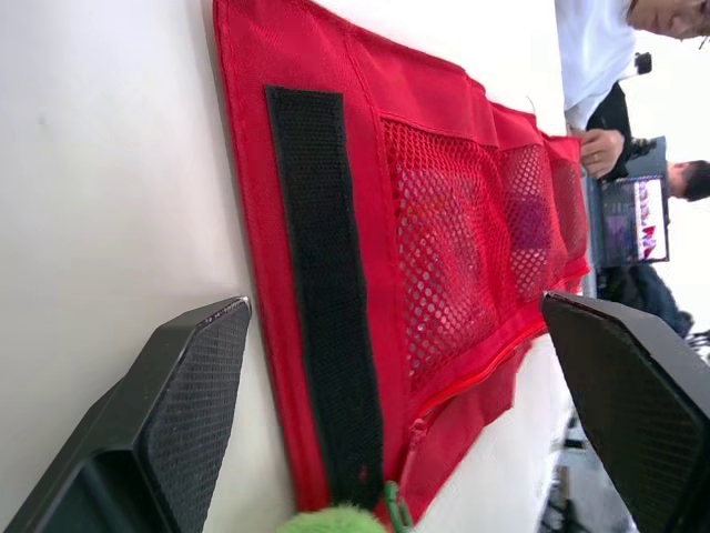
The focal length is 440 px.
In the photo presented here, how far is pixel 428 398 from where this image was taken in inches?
5.83

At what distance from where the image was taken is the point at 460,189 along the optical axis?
179 mm

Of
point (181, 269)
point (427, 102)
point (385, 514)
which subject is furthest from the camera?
point (427, 102)

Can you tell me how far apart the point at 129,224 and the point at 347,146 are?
0.060 m

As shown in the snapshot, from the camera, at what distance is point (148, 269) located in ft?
0.277

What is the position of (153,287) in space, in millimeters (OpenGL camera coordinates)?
(-39, -4, -85)

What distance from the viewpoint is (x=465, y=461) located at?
0.195 metres

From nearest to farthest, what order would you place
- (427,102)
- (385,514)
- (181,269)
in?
(181,269), (385,514), (427,102)

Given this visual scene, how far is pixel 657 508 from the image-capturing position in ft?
0.210

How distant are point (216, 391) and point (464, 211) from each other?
130 millimetres

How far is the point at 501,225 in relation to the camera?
8.76 inches

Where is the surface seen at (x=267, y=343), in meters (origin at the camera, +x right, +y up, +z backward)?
(-0.021, -0.018, -0.104)

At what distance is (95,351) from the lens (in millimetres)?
75

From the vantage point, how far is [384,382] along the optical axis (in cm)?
12.9

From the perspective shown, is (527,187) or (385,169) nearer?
(385,169)

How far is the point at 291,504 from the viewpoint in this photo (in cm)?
10.5

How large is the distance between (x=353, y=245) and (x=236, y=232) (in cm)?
3.2

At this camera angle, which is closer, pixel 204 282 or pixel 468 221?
pixel 204 282

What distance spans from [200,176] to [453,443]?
13.1cm

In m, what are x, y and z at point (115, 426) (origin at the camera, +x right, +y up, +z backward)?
(-0.031, -0.021, -0.057)

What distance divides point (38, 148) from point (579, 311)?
10.1 cm

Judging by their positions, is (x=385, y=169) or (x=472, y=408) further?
(x=472, y=408)

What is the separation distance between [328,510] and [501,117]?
0.688 ft
